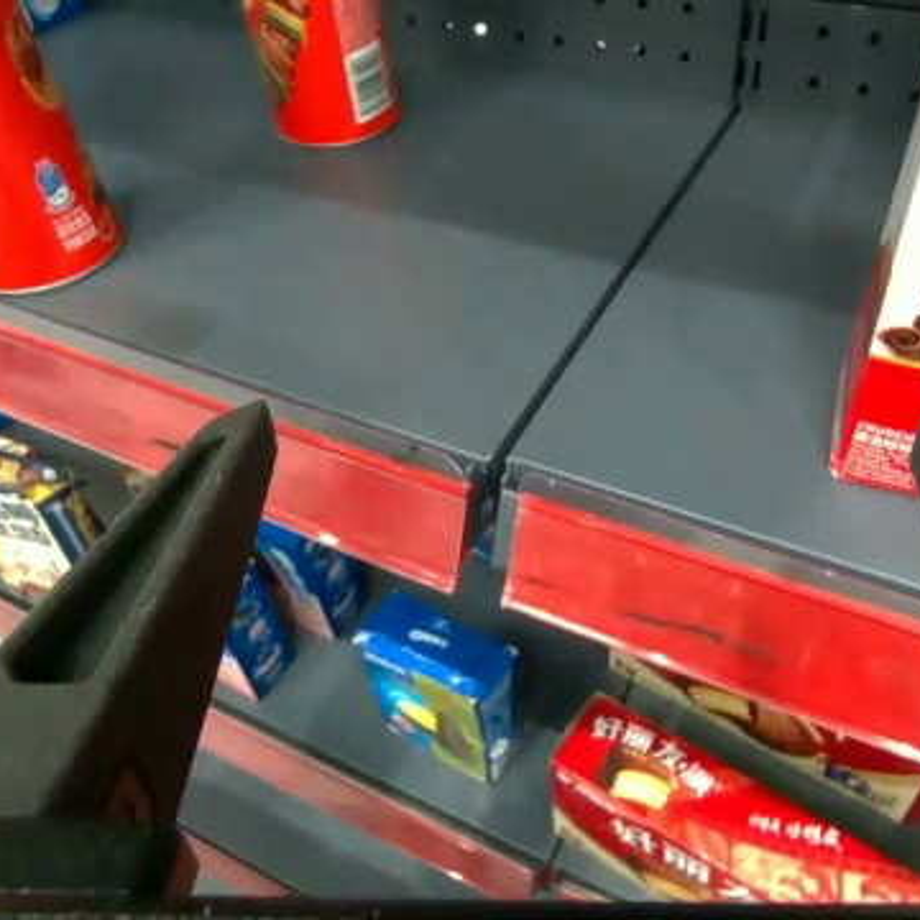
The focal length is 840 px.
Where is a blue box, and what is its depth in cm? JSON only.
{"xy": [438, 668], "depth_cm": 54.6}
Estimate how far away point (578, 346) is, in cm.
33.1
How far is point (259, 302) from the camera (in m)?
0.352
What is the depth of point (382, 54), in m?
0.429
